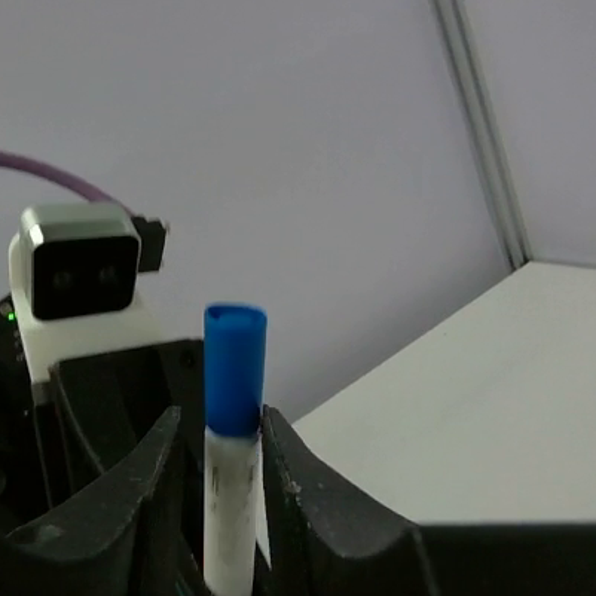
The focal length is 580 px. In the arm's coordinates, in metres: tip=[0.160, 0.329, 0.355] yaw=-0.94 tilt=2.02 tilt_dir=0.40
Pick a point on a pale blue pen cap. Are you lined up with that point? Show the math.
Pale blue pen cap: at (234, 341)
Going straight down, the gripper lands at: (221, 424)
Gap right in the picture: about 0.013 m
Gap up in the picture: about -0.004 m
Picture right, in the arm's axes = (cos(yaw), sin(yaw)) = (cos(-0.94), sin(-0.94)) = (0.590, -0.808)
Picture up, in the arm's axes = (-sin(yaw), cos(yaw)) = (0.808, 0.590)
Move = gap right * picture right + gap up * picture up = 0.013 * (0.590, -0.808) + (-0.004) * (0.808, 0.590) = (0.004, -0.013) m
Target = tip + move = (0.160, 0.329) + (0.004, -0.013) = (0.164, 0.316) m
Distance to move = sqrt(0.004^2 + (-0.013)^2) = 0.014 m
Lined up (within 0.02 m)? 0.014 < 0.02, so yes
